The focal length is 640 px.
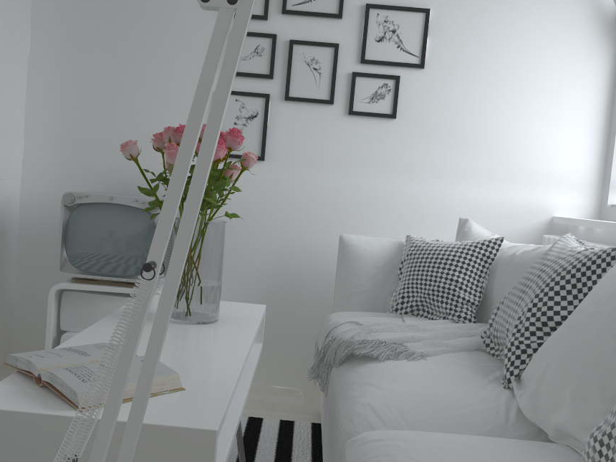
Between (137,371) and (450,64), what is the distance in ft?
7.14

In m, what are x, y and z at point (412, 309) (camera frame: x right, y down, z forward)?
(0.41, 0.31, 2.49)

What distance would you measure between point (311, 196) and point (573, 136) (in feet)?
4.03

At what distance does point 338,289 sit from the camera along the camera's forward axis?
2716 millimetres

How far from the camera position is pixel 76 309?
8.59ft

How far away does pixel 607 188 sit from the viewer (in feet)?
9.51

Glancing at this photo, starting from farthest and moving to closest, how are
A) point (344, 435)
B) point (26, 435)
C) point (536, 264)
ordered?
point (536, 264)
point (344, 435)
point (26, 435)

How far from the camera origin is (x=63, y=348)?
140 cm

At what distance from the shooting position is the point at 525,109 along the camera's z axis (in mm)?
2920

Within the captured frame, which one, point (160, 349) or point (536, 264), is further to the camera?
point (536, 264)

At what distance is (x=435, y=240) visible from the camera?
2.62 metres

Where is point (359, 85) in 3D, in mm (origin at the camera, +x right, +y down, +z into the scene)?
(234, -665, 2908)

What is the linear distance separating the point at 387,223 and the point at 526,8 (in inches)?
45.4

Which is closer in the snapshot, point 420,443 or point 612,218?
point 420,443

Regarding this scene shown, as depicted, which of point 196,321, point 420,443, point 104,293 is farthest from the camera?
point 104,293

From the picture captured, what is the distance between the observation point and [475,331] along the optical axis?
7.15 ft

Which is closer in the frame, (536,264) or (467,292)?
(536,264)

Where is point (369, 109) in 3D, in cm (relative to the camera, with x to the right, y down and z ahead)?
(28, -55, 291)

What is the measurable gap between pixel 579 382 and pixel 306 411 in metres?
1.54

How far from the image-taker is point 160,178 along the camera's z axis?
186 centimetres

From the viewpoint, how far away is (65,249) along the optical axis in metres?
2.60

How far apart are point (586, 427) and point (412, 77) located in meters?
1.96

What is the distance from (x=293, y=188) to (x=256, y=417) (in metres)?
1.03
